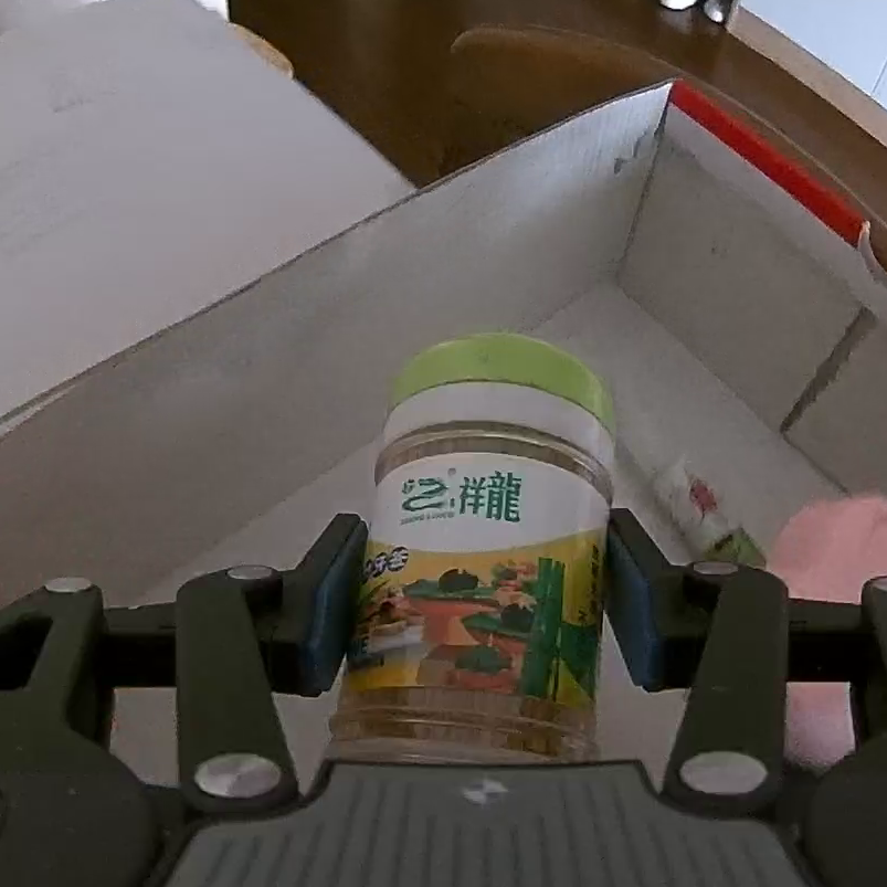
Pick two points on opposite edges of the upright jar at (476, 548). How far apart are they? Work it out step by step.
True size ≈ 3.9 cm
Endpoints: (368, 542), (603, 557)
Size in the image = √((603 − 368)² + (557 − 542)²) = 235 px
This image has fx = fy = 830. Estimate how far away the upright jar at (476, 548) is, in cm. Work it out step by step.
Distance from the camera = focal length × true size ÷ size in the image = 830 × 3.9 ÷ 235 = 13.8 cm
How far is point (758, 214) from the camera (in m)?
0.28
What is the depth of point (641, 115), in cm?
28.3
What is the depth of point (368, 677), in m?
0.12
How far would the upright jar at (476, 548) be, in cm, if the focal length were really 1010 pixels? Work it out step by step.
Distance from the camera = focal length × true size ÷ size in the image = 1010 × 3.9 ÷ 235 = 16.8 cm
